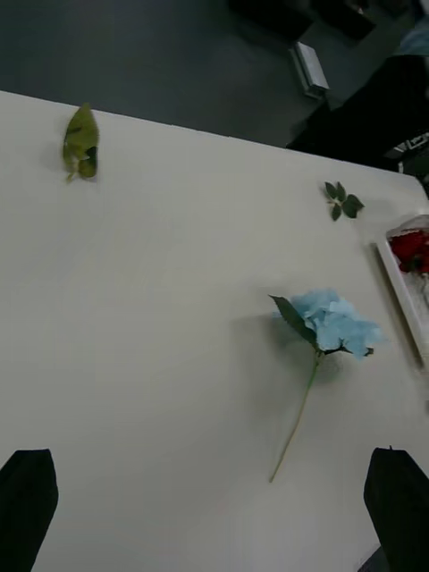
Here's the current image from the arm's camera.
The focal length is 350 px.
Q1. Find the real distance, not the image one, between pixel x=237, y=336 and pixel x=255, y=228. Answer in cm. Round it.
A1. 20 centimeters

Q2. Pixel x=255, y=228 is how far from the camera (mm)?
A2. 611 millimeters

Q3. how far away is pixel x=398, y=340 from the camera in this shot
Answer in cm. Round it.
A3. 76 centimeters

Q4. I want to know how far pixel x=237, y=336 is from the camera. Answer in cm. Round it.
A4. 51 centimeters

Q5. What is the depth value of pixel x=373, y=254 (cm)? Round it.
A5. 81 centimeters

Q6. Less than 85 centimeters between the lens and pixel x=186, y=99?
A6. No

